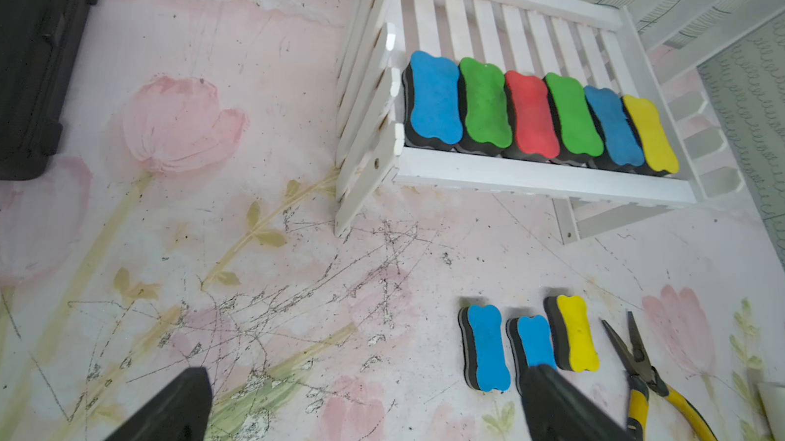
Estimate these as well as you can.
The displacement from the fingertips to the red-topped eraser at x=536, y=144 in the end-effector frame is 122 millimeters right, 12 millimeters up and 167 millimeters forward.
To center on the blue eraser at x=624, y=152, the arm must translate right.
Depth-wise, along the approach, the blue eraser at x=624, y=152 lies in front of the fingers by 188 millimeters.
